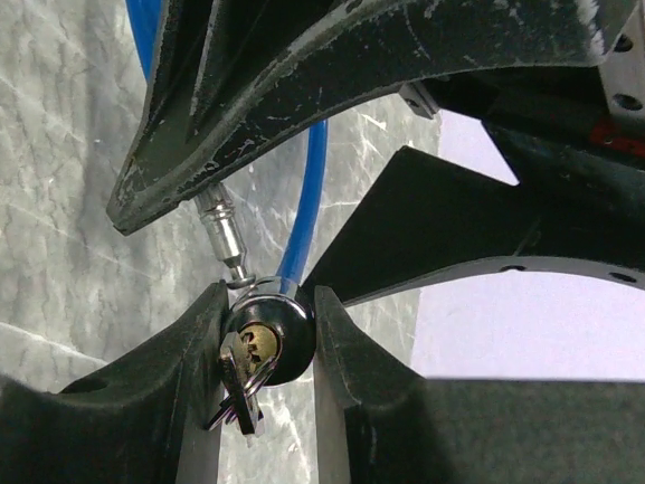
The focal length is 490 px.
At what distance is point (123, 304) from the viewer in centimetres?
21.0

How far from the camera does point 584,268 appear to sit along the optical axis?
158mm

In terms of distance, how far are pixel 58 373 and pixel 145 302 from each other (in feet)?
0.158

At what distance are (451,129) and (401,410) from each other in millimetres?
577

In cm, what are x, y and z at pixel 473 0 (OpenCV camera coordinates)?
(2.0, -3.2, 6.6)

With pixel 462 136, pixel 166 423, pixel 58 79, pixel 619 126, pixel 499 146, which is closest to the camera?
pixel 166 423

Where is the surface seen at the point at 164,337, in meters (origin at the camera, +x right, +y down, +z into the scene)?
(-0.033, 0.020, 0.099)

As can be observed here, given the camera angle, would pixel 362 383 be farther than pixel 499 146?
No

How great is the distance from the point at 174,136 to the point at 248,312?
4.8cm

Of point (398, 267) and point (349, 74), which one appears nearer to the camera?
point (349, 74)

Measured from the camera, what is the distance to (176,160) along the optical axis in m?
0.115

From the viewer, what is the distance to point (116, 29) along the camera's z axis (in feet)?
0.627

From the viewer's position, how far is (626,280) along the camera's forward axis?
0.505 ft

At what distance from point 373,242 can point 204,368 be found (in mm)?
110

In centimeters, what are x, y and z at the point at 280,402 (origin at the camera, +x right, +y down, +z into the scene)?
(-3.0, 11.1, 33.5)

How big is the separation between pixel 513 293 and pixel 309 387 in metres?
0.282

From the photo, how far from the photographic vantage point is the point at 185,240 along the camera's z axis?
0.239 m

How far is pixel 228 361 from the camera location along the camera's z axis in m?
0.113

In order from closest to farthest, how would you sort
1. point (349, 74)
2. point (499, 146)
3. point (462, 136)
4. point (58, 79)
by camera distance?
point (349, 74), point (499, 146), point (58, 79), point (462, 136)

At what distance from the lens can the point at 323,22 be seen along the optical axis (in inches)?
3.20

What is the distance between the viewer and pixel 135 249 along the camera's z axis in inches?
8.38

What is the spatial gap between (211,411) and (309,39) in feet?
0.252

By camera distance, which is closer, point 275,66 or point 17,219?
point 275,66
